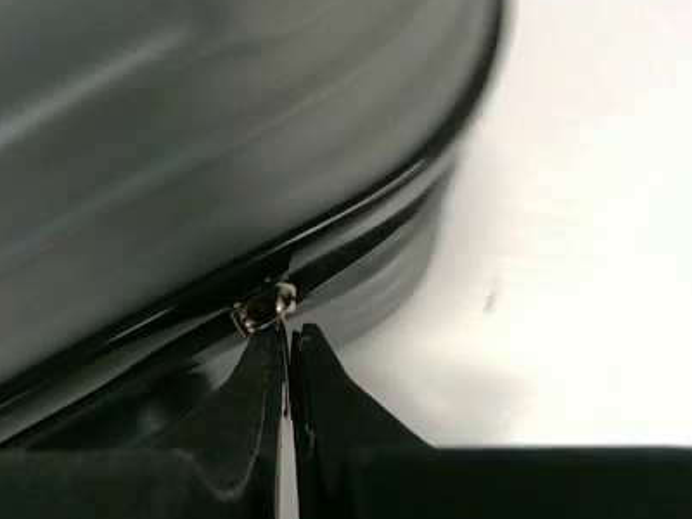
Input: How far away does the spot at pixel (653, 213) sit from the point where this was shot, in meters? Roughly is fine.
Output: The camera is 0.25 meters from the spot at pixel (653, 213).
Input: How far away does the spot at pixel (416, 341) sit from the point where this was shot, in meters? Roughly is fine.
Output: The camera is 0.25 meters from the spot at pixel (416, 341).
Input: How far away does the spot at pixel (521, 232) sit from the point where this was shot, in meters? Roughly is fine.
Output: The camera is 0.26 meters from the spot at pixel (521, 232).
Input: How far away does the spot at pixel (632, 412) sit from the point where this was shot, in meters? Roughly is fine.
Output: The camera is 0.23 meters from the spot at pixel (632, 412).
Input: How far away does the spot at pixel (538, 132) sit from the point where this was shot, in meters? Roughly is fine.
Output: The camera is 0.27 meters from the spot at pixel (538, 132).
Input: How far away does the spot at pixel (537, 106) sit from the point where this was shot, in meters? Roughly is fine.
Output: The camera is 0.27 meters from the spot at pixel (537, 106).
